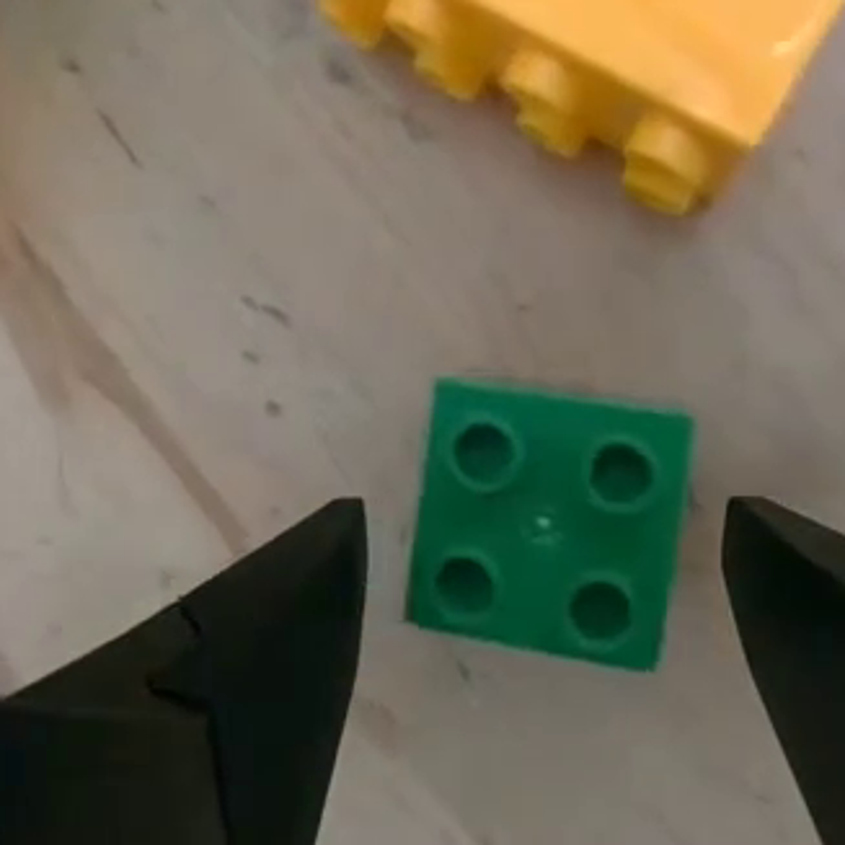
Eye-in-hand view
Camera distance of the yellow brick near (642, 21)? (in millimetres) Number only.
85

From this photo, how wide is the small green brick near (554, 497)? (in millimetres) Number only.
31

How far away from the viewer does the small green brick near (554, 497) sit? (in millimetres) Number only.
102

